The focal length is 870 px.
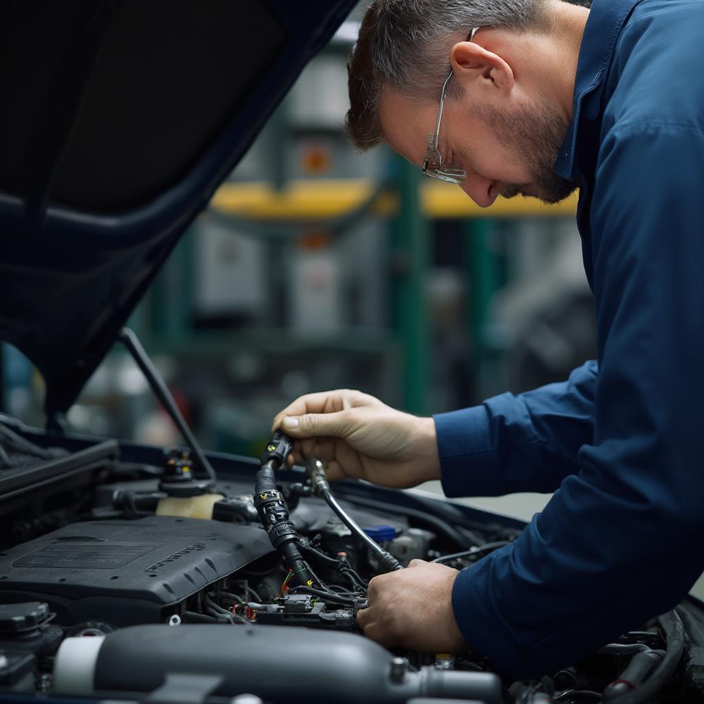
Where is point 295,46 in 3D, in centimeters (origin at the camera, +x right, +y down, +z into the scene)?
(-10, -52, 149)

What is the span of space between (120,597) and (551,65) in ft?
2.91

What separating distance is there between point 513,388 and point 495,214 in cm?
113

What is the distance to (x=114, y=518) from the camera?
57.7 inches

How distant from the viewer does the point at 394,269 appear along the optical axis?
4.49m

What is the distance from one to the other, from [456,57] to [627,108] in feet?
1.02

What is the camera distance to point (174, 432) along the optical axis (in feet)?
17.2

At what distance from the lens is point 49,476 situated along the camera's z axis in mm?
1444

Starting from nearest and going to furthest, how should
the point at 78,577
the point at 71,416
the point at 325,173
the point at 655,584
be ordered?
the point at 655,584
the point at 78,577
the point at 71,416
the point at 325,173

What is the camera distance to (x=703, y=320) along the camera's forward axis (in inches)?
35.1

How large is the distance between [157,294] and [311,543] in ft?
13.7

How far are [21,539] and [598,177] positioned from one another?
1.02 m

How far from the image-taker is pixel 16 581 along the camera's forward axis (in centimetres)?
109

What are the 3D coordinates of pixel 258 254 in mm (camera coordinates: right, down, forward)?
(-594, -620, 5574)

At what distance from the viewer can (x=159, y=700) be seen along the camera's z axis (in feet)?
2.48

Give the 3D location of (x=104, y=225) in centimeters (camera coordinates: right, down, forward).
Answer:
(-45, -23, 159)

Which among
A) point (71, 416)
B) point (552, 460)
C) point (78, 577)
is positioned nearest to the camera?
point (78, 577)

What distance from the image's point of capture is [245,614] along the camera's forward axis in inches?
45.3

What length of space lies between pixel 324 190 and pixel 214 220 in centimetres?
99

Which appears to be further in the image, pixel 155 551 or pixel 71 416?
pixel 71 416

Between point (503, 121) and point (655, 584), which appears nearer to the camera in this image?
point (655, 584)

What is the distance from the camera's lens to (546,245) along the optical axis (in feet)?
20.5

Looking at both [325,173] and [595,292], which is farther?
[325,173]
